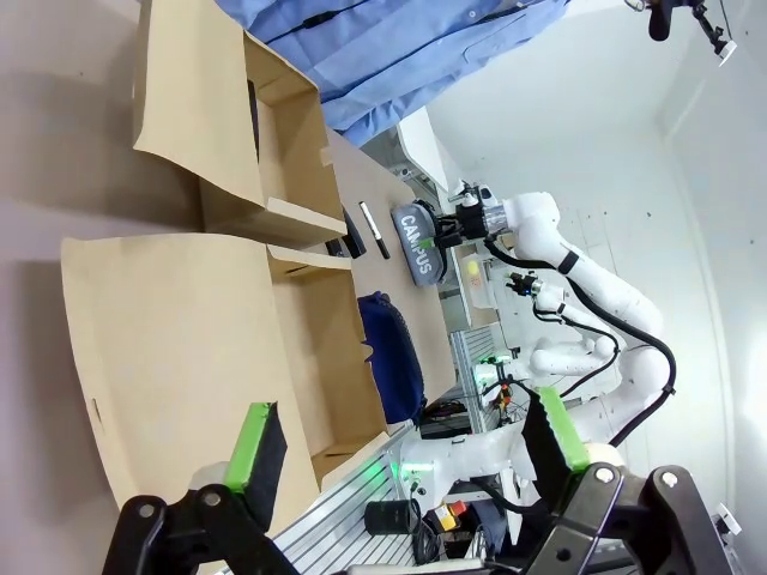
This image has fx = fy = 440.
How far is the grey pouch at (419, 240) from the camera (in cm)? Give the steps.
Actual size ≈ 20.8 cm
Endpoints: (407, 205), (434, 283)
Apparent size = √((434 − 407)² + (283 − 205)²) = 83 px
Depth = focal length × actual size / apparent size = 440 × 20.8 / 83 = 110.3 cm
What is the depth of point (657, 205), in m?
2.865
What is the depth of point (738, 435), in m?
2.429
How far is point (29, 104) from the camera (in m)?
0.248
